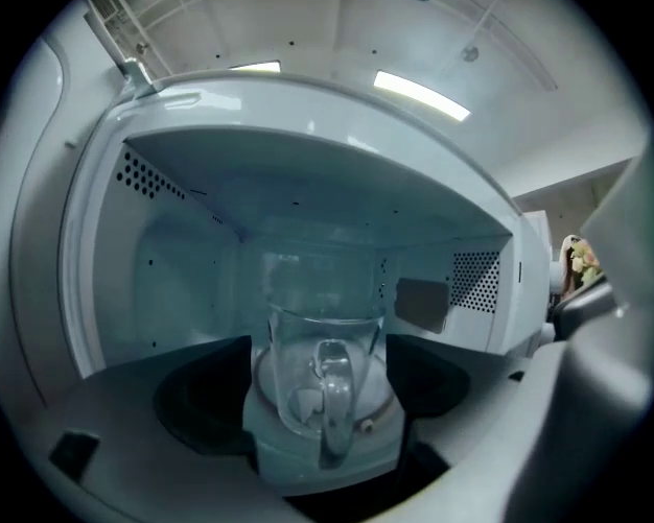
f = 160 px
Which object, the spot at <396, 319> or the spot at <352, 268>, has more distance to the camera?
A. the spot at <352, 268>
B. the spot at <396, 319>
A
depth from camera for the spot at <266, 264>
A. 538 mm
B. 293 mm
B
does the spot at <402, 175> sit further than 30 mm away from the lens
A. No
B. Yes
B
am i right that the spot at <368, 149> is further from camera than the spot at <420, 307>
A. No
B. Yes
A
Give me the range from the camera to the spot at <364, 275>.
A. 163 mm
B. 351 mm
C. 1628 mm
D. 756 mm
B
